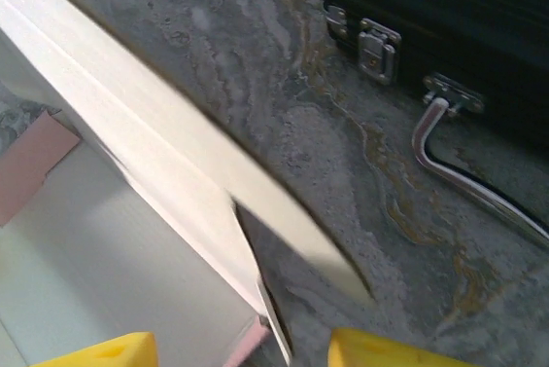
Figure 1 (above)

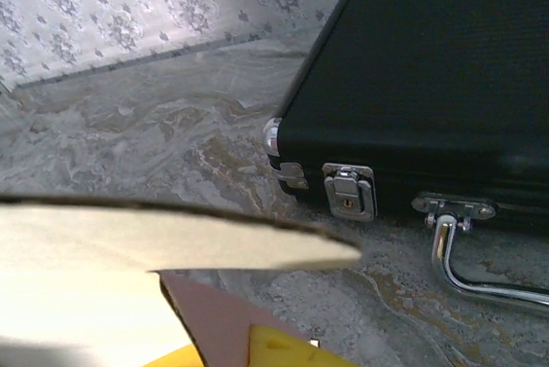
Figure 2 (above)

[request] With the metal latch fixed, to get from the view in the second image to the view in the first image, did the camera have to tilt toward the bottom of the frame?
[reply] yes
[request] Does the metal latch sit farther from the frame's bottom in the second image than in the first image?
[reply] no
